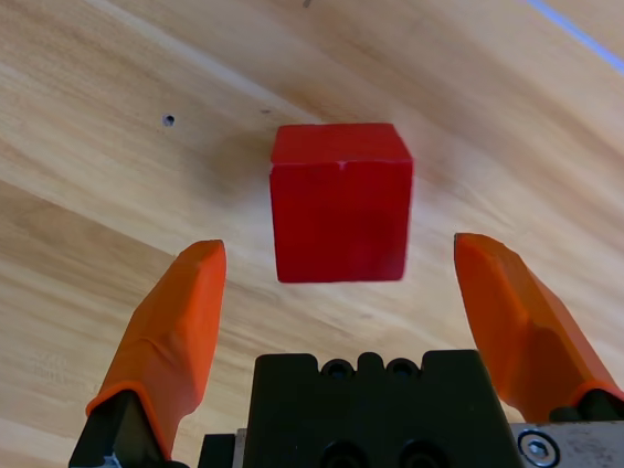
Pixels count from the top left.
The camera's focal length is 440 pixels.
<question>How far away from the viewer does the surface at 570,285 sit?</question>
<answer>0.189 m</answer>
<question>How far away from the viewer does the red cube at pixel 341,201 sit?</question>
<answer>0.116 m</answer>
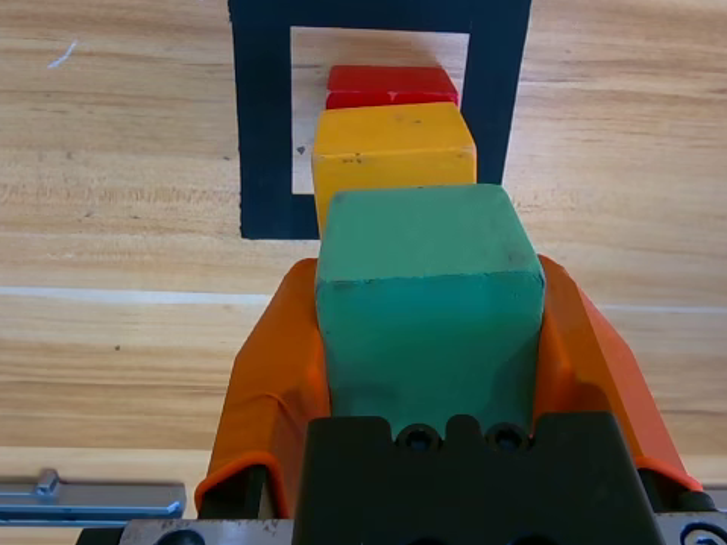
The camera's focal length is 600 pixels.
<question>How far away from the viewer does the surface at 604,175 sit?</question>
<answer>0.231 m</answer>
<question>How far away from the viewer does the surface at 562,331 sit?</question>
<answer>0.106 m</answer>
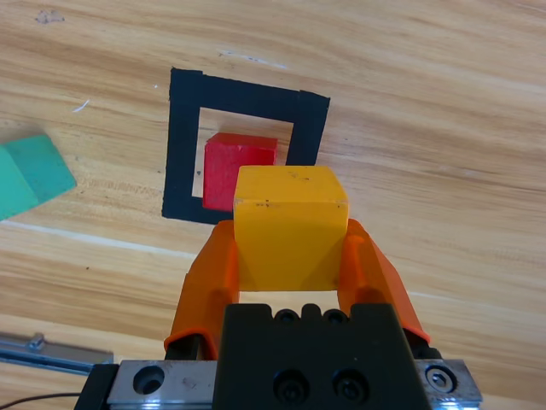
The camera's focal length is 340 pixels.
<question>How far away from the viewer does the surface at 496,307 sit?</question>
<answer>0.267 m</answer>
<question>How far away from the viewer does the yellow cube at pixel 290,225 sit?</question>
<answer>0.123 m</answer>
